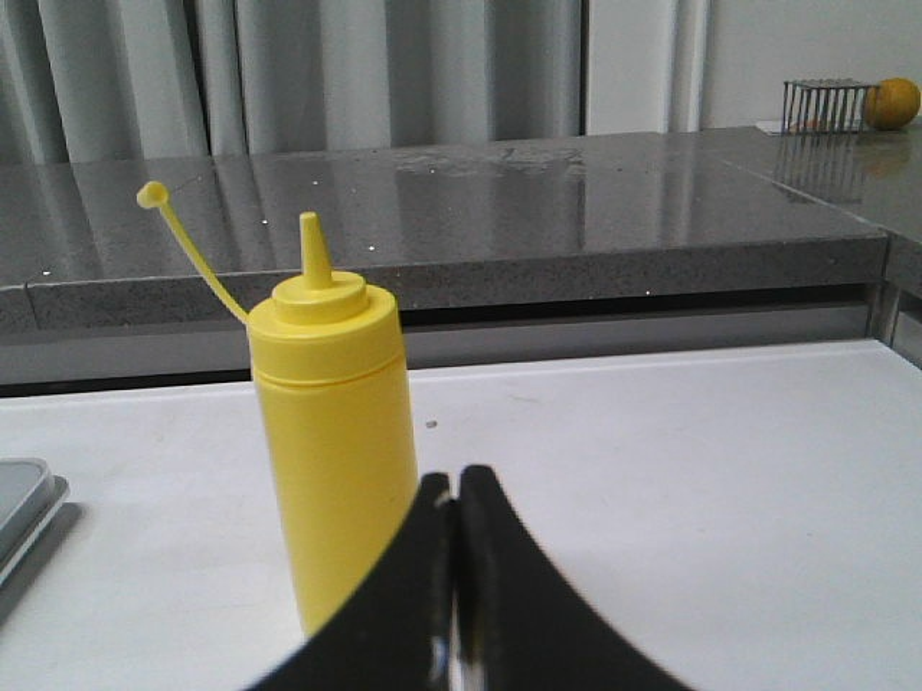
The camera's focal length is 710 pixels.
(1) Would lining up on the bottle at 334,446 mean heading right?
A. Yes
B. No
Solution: B. No
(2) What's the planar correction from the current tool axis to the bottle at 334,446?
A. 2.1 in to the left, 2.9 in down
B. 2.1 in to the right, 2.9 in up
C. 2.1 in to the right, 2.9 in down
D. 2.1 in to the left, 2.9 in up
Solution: A. 2.1 in to the left, 2.9 in down
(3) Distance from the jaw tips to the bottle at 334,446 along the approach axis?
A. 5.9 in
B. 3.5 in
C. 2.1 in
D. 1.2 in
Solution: A. 5.9 in
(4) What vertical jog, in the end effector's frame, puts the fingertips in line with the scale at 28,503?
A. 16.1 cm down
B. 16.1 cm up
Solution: A. 16.1 cm down
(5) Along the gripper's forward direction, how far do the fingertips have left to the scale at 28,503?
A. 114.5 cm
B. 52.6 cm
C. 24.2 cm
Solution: C. 24.2 cm
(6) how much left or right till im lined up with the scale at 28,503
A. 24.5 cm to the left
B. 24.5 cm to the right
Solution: A. 24.5 cm to the left
